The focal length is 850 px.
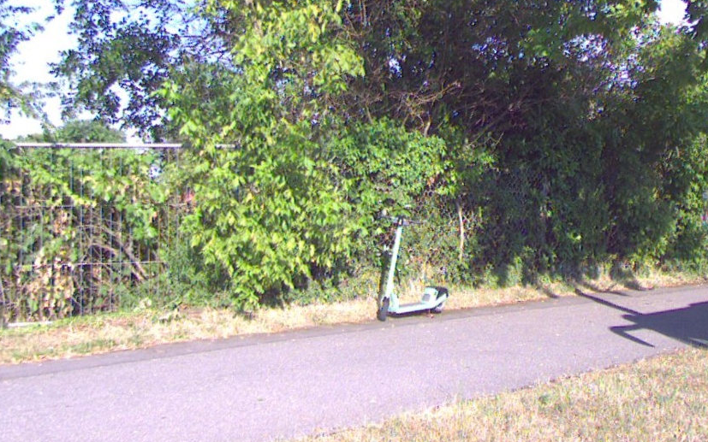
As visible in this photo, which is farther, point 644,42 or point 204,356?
point 644,42

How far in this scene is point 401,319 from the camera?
9476mm

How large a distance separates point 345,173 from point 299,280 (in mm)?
1531

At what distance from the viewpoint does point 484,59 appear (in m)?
12.1

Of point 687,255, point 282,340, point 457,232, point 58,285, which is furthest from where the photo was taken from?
point 687,255

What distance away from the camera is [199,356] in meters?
7.17

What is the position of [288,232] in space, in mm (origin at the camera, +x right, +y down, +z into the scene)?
(-640, 117, 8445)

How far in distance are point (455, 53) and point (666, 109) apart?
475cm

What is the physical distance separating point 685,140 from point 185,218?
35.9 ft

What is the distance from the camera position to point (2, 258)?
356 inches

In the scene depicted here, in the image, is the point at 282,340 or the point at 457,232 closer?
the point at 282,340

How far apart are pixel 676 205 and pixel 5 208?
12924 mm

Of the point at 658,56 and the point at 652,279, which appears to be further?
the point at 652,279

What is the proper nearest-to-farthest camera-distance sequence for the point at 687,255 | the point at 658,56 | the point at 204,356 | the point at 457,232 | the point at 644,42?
1. the point at 204,356
2. the point at 457,232
3. the point at 658,56
4. the point at 644,42
5. the point at 687,255

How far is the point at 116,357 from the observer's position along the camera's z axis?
702cm

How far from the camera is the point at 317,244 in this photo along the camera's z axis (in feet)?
32.8

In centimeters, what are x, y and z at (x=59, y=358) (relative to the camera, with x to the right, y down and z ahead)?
(-240, 108, 694)

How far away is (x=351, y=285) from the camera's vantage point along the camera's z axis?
10.2 m

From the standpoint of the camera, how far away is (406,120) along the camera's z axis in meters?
11.4

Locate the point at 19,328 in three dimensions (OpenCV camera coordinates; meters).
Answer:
(-3.37, 1.04, 8.57)

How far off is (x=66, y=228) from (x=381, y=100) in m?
5.31

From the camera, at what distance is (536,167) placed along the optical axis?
13.2 meters

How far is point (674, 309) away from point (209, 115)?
21.7 ft
